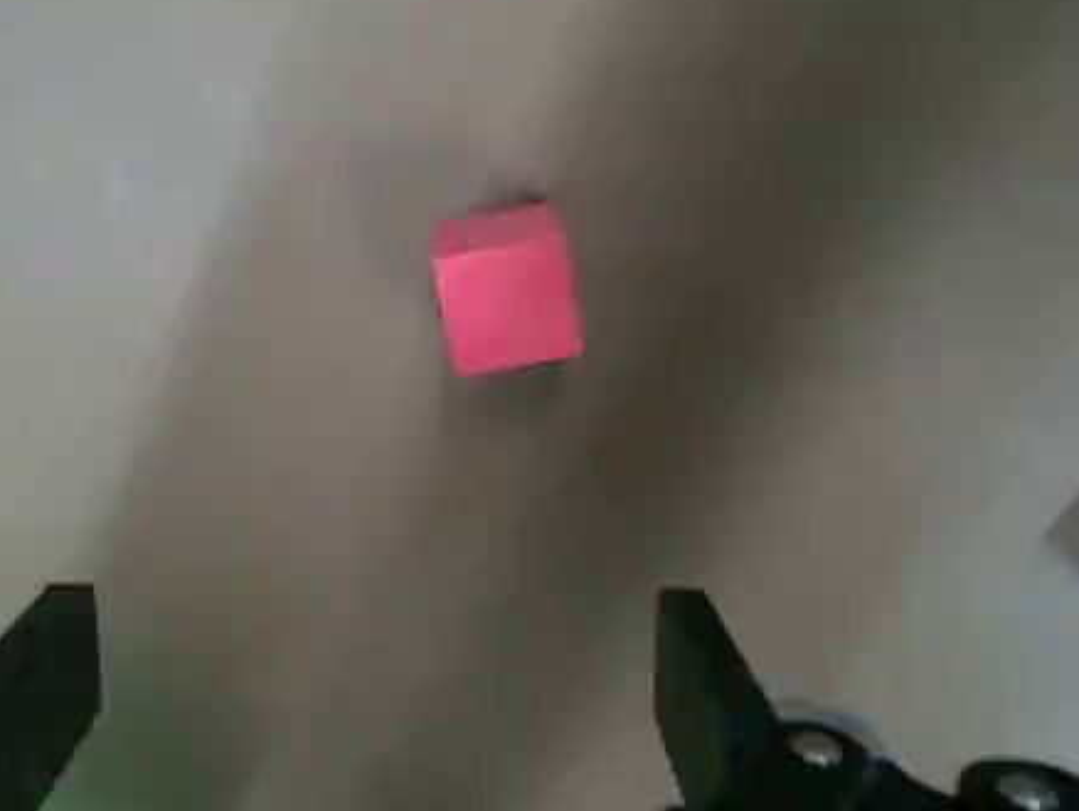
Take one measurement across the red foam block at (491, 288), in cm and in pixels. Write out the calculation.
Actual span ~ 6.1 cm
Edge pixels: (436, 300), (572, 273)
Apparent span = sqrt((572 - 436)**2 + (300 - 273)**2) = 139 px
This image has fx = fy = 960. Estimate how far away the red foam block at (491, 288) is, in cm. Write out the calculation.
Distance from the camera = focal length * actual span / apparent span = 960 * 6.1 / 139 = 42.1 cm
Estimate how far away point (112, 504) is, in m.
0.546
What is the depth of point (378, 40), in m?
0.455
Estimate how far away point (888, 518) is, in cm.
53.4
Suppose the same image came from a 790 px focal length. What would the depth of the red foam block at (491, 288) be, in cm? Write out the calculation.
Distance from the camera = focal length * actual span / apparent span = 790 * 6.1 / 139 = 34.7 cm
